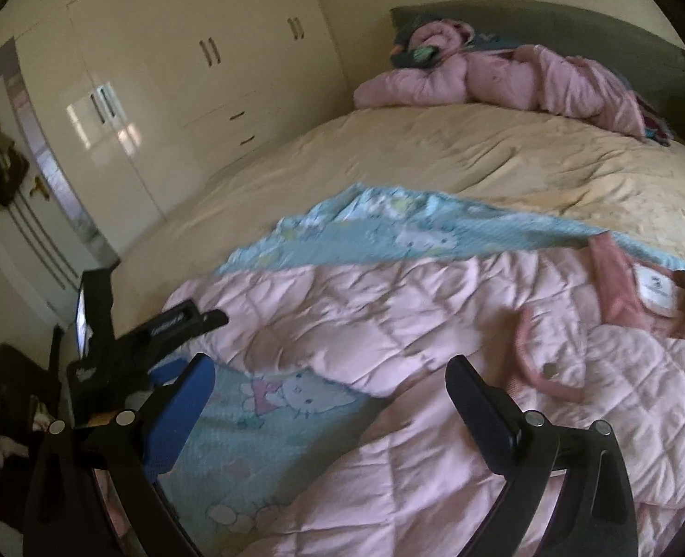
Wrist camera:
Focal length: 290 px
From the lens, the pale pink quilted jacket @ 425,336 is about 249 millimetres away.
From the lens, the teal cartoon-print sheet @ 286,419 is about 259 millimetres away.
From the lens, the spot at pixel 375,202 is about 507 millimetres away.
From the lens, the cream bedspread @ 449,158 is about 612 millimetres away.
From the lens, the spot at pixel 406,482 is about 167 millimetres away.
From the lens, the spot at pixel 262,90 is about 1698 millimetres away.
